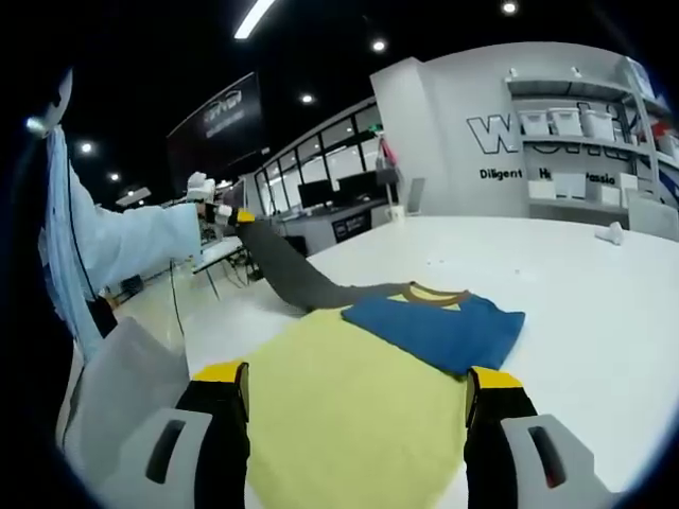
Pixel (238, 388) — depth? Use a full sentence. -> Measured from the camera, pixel (238, 388) is 0.078 m away.
Which one's nearer, the grey sleeve at pixel (281, 269) or pixel (198, 312)? Use a full sentence. -> Of the two, the grey sleeve at pixel (281, 269) and pixel (198, 312), the one nearest the camera is the grey sleeve at pixel (281, 269).
Pixel (434, 106) — depth? Use a full sentence. -> The camera is separated from pixel (434, 106) by 2.034 m.
